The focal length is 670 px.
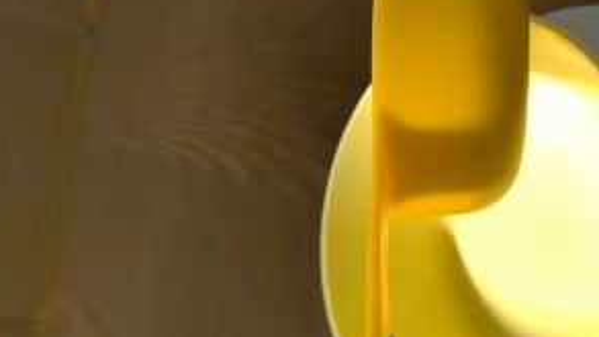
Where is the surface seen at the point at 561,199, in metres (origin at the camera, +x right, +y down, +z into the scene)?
(0.078, 0.009, 0.190)

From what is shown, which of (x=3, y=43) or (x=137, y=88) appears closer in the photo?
(x=137, y=88)

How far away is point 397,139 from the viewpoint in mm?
115

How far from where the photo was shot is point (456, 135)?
0.374 feet

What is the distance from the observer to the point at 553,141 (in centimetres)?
19.5

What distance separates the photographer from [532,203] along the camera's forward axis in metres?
0.197

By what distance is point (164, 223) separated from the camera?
1.916 feet

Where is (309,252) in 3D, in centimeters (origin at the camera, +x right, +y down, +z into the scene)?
(0.7, 4.9, 38.6)

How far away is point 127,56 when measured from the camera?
0.736 meters

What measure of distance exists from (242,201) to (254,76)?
8.8 centimetres

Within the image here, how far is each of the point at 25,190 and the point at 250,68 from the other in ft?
1.661

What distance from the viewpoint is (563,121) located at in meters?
0.191

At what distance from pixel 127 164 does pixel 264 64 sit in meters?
0.278

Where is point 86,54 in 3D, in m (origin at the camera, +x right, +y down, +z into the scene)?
(-0.266, -0.144, 0.881)

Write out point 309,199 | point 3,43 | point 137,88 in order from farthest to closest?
point 3,43
point 137,88
point 309,199

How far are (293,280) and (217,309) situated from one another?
10.3 cm

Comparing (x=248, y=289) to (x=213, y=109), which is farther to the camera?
(x=213, y=109)

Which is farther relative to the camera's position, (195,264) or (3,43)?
(3,43)

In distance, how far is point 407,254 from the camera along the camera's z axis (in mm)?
227

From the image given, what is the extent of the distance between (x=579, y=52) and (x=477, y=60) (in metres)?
0.044

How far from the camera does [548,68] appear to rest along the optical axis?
0.179 meters

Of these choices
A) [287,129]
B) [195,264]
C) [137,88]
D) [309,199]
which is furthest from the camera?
[137,88]

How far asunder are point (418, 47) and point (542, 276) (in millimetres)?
108
